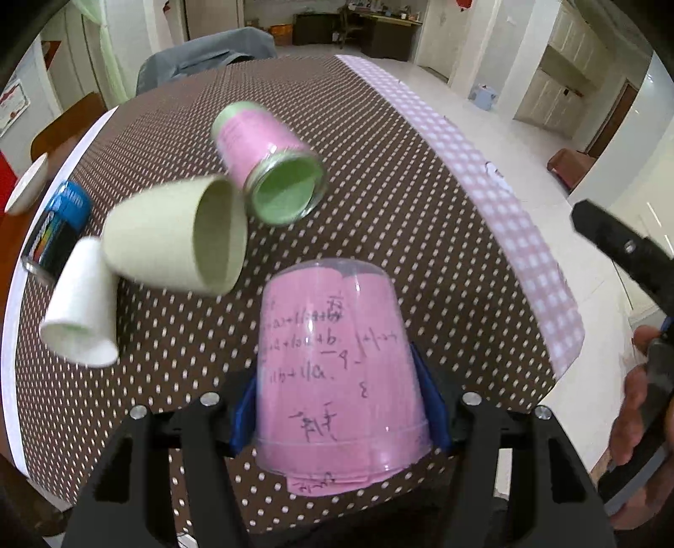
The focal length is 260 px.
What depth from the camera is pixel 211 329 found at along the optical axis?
0.163m

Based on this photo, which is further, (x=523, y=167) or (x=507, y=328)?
(x=523, y=167)

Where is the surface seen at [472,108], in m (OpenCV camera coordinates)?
(1.469, -1.911, 2.088)

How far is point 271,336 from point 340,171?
21.3 centimetres

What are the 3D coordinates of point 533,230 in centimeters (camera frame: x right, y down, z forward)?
(23.1, -6.2, 23.8)

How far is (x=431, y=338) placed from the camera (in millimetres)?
174

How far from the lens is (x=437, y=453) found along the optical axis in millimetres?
135

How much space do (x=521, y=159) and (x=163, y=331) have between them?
8.684 feet

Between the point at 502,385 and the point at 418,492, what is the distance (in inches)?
3.96

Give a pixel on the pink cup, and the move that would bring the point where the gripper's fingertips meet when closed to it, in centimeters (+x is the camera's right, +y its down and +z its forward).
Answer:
[337, 371], offset (0.0, -1.2, -6.8)

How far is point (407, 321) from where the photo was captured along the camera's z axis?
179 millimetres

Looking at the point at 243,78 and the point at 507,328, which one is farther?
the point at 243,78

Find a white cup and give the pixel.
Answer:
(82,308)

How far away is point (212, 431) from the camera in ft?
0.199

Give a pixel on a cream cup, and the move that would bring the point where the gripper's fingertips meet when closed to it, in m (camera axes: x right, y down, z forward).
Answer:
[169, 240], offset (-0.087, -0.056, -0.019)

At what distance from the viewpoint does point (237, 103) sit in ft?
0.642

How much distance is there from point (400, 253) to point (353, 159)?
0.402ft

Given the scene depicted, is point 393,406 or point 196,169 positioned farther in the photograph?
point 196,169

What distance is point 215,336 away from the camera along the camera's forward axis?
0.161 m

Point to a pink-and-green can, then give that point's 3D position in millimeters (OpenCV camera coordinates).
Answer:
(270, 165), at (-45, -78, 154)

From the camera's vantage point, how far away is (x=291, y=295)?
0.249 ft

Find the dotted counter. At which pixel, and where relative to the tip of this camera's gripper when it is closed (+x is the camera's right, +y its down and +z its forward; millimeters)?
(379,211), offset (37, -99, 93)
